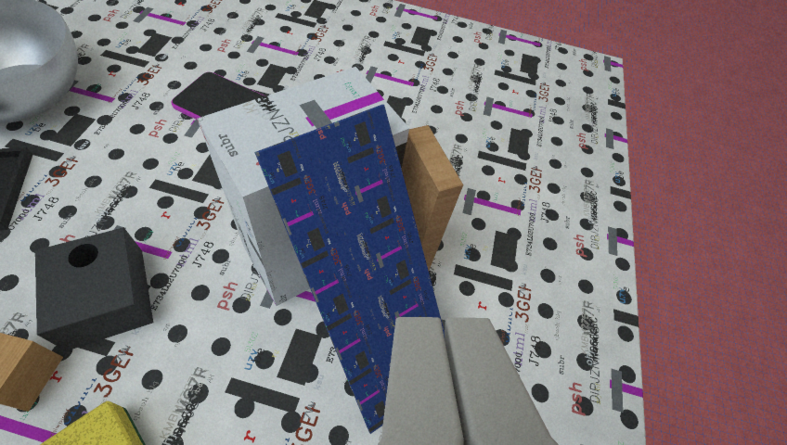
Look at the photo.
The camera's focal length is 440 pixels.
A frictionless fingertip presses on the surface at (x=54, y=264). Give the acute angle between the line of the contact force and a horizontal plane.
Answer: 90 degrees
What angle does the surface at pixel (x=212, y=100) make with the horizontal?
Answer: 0 degrees
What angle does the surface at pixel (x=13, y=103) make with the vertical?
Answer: 11 degrees
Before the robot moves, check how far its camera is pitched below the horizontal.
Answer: 57 degrees
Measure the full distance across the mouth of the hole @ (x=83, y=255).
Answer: 0.9 inches
